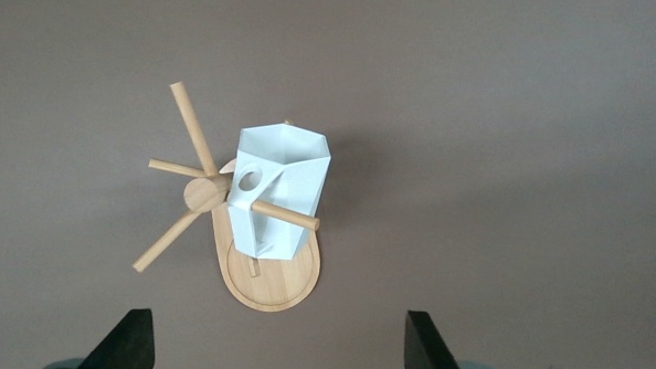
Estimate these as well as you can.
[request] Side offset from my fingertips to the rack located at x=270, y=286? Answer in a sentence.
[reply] Lining my fingers up with the rack located at x=270, y=286 takes a sideways move of 4.0 cm to the left.
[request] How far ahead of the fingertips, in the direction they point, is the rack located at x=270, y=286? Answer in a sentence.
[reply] Depth-wise, along the approach, the rack located at x=270, y=286 lies in front of the fingers by 41.4 cm.
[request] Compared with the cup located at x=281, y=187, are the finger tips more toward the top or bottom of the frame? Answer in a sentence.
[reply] The finger tips are closer to the bottom edge than the cup located at x=281, y=187.
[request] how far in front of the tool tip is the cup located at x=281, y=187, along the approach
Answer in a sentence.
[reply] Moving straight along its axis, the tool tip reaches the level of the cup located at x=281, y=187 after 18.2 cm.
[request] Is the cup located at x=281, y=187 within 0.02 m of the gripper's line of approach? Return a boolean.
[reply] false
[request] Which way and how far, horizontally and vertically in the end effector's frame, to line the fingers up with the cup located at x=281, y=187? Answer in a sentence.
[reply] To line the gripper up with the cup located at x=281, y=187 in its own frame, it should move 1.0 cm to the left and 3.7 cm up.
